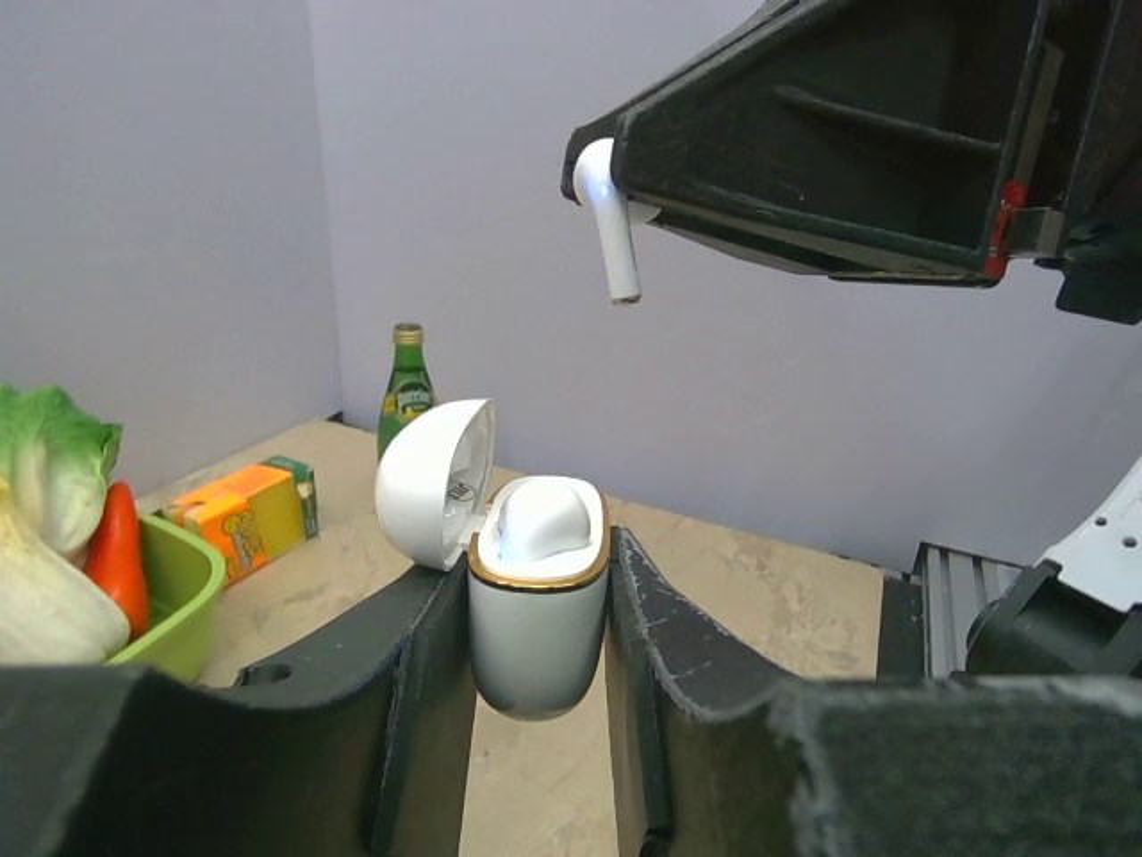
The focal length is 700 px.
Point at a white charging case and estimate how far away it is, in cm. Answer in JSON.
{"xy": [537, 615], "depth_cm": 10.1}
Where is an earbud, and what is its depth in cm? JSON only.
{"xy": [596, 191], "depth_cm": 12.7}
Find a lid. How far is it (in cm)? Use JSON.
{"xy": [434, 472], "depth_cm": 10.3}
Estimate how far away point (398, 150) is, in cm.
77.8
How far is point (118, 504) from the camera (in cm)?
50.3
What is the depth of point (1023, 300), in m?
0.578
